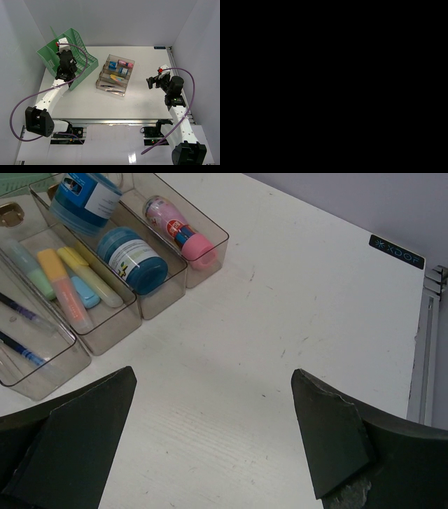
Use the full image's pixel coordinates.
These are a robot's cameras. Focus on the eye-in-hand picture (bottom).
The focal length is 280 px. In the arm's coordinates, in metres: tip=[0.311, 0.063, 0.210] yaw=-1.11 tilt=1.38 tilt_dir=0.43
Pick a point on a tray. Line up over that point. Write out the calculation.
Tray: at (106, 334)
Spot straight below the gripper: (193, 437)
Offset right in the picture ≈ -0.109 m
Offset up in the picture ≈ 0.104 m
Picture right, in the arm's axes = (cos(yaw), sin(yaw)) = (cos(-1.11), sin(-1.11)) = (0.445, -0.896)
Picture up, in the arm's axes = (-sin(yaw), cos(yaw)) = (0.896, 0.445)
Move = offset right × picture right + offset up × picture up = -0.109 × (0.445, -0.896) + 0.104 × (0.896, 0.445) = (0.045, 0.144) m
New position = tip + move = (0.311, 0.063) + (0.045, 0.144) = (0.356, 0.207) m
Distance to move = √(0.045² + 0.144²) = 0.151 m
Lined up already (within 0.02 m)? 0.151 ≥ 0.02, so no
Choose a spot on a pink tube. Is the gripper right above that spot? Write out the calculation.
Pink tube: at (178, 229)
Spot straight below the gripper: (193, 437)
Offset right in the picture ≈ -0.041 m
Offset up in the picture ≈ 0.277 m
Picture right, in the arm's axes = (cos(yaw), sin(yaw)) = (cos(-1.11), sin(-1.11)) = (0.445, -0.896)
Picture up, in the arm's axes = (-sin(yaw), cos(yaw)) = (0.896, 0.445)
Move = offset right × picture right + offset up × picture up = -0.041 × (0.445, -0.896) + 0.277 × (0.896, 0.445) = (0.230, 0.160) m
New position = tip + move = (0.311, 0.063) + (0.230, 0.160) = (0.541, 0.223) m
Distance to move = √(0.230² + 0.160²) = 0.280 m
Lined up (within 0.02 m)? 0.280 ≥ 0.02, so no
